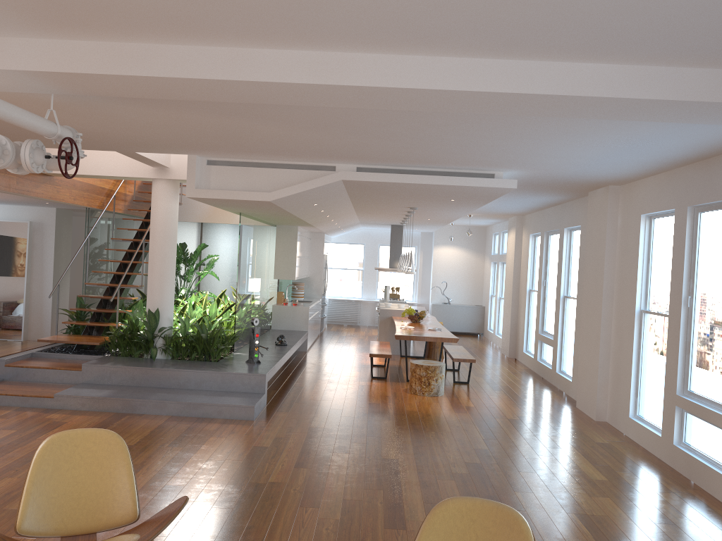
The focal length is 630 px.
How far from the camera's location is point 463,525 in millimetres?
2552

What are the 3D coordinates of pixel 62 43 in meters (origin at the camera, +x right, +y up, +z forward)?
(-1.60, 1.22, 3.34)

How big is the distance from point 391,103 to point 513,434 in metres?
4.09

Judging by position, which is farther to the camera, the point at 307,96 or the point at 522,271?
the point at 522,271

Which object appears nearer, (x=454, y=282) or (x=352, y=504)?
(x=352, y=504)

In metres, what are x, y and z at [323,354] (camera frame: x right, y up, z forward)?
(-0.67, -1.49, 11.08)

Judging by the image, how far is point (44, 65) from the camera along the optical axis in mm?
3346

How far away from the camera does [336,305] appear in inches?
647

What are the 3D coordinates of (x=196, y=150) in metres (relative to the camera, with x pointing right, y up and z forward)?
(-1.63, 1.19, 6.18)

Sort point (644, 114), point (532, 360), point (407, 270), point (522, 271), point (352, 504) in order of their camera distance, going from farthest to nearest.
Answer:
point (522, 271) → point (532, 360) → point (407, 270) → point (352, 504) → point (644, 114)

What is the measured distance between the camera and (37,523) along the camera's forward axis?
9.78 ft

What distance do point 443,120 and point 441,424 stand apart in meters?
3.55

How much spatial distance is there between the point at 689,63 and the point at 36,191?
23.5 feet

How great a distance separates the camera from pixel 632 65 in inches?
129

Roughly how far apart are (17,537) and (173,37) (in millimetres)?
2952

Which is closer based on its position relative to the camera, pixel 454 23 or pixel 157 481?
pixel 454 23

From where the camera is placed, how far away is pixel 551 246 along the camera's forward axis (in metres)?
10.1

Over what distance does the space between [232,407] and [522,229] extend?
7309 millimetres

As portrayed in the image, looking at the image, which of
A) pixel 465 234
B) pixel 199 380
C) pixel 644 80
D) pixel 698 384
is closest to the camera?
pixel 644 80

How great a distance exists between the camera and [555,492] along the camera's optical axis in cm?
481

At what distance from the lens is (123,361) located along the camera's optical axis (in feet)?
24.1

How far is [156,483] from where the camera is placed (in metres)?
4.56

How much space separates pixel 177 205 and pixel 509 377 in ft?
18.2
